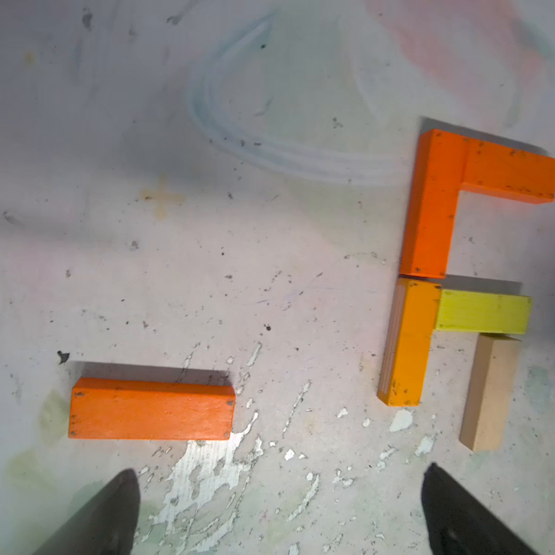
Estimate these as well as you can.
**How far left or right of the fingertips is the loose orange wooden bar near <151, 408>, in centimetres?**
7.4 cm to the left

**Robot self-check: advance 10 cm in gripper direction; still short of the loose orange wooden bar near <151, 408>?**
Nope

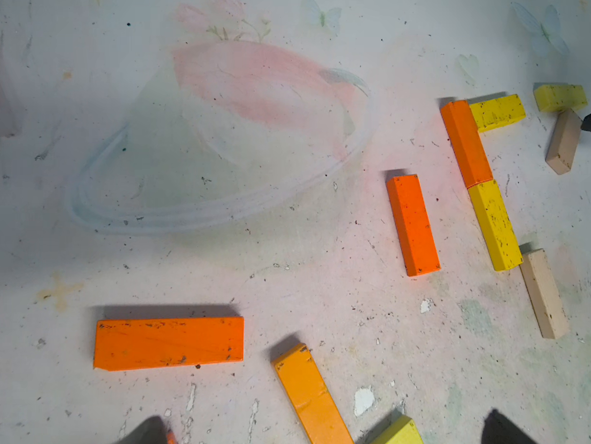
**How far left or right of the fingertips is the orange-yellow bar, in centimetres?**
0.6 cm to the left

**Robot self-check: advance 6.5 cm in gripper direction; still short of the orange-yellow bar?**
Yep

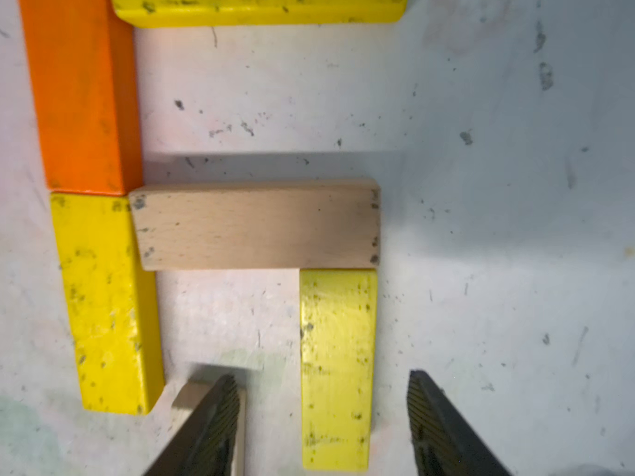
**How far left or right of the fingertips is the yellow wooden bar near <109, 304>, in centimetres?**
8.1 cm to the left

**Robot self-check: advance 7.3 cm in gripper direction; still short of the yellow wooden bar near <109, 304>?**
Nope

